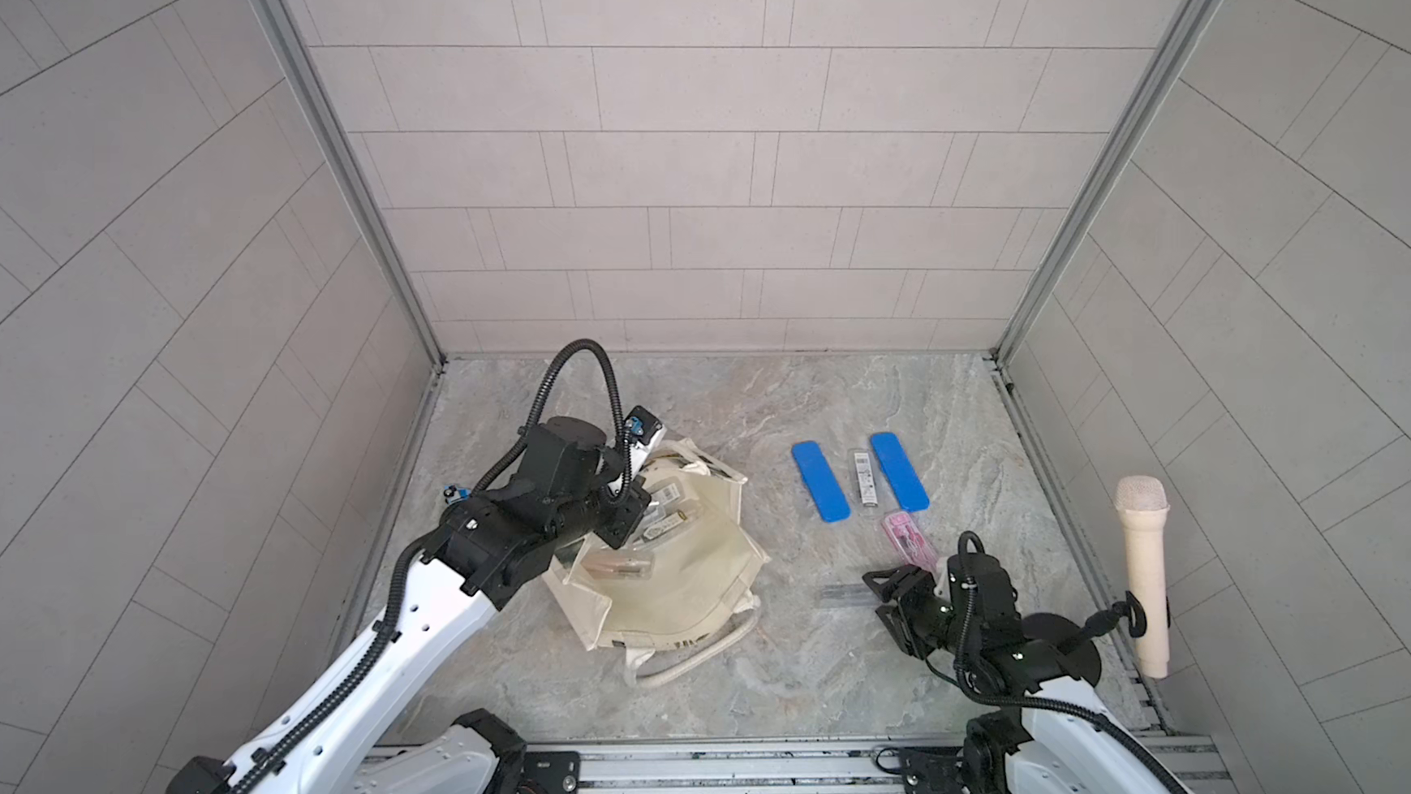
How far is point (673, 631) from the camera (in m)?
0.76
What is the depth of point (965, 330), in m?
1.21
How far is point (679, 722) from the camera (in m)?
0.79
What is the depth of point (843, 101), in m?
0.87
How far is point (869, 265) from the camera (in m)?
1.10
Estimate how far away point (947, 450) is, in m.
1.06
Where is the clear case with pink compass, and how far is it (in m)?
(601, 565), 0.882 m
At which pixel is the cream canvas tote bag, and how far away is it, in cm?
(680, 595), 83.2 cm
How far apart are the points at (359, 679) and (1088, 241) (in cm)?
114.9
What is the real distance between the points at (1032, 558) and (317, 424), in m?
1.11
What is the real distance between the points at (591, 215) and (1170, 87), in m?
0.86
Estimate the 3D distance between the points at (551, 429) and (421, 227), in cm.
69.4
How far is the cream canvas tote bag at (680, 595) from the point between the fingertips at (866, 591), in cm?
26.5
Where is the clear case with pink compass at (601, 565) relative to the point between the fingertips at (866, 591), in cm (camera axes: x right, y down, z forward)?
-38.2, -2.8, 3.2
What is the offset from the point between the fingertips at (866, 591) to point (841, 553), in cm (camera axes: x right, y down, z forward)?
-1.3, -3.2, 8.8
